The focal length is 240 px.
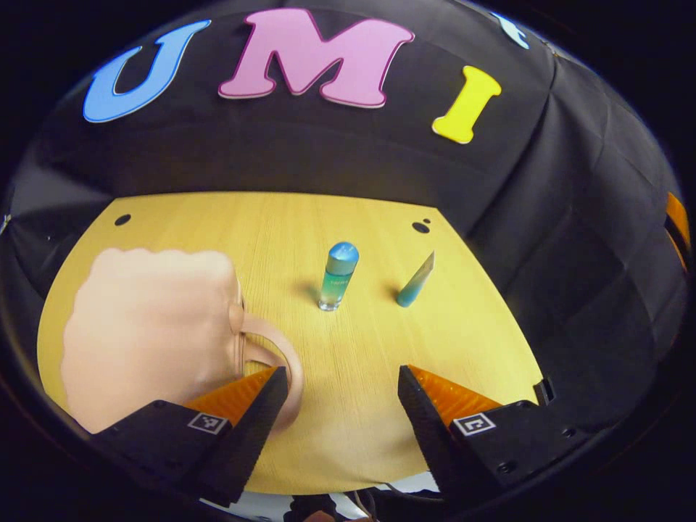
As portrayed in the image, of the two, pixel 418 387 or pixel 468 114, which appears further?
pixel 468 114

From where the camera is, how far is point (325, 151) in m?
0.49

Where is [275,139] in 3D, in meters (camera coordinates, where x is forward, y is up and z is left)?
(0.437, 0.310, 0.162)

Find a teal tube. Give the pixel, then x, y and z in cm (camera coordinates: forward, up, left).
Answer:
(415, 281), at (37.0, -3.8, -11.2)

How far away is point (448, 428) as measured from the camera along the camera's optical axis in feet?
0.21

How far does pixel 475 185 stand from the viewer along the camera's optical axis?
64.6 centimetres

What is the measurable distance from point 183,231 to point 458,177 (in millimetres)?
773

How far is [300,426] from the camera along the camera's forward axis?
0.22 metres

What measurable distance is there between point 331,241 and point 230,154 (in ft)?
1.13

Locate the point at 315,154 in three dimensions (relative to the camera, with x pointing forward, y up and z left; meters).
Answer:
(0.497, 0.290, 0.076)

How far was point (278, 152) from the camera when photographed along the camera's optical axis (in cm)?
47.3

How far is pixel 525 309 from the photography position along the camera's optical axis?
64.0cm

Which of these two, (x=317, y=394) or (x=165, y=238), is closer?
(x=317, y=394)

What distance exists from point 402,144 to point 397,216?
235 mm

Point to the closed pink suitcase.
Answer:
(149,333)

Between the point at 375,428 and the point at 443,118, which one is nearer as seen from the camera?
the point at 375,428

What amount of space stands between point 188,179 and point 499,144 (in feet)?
2.94

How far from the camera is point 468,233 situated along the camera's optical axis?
0.83m

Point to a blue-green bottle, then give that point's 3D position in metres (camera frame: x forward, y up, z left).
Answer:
(338,277), at (0.315, -0.025, 0.013)

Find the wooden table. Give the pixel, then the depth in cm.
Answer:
[359, 435], 22.7 cm

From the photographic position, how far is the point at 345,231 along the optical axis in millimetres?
542
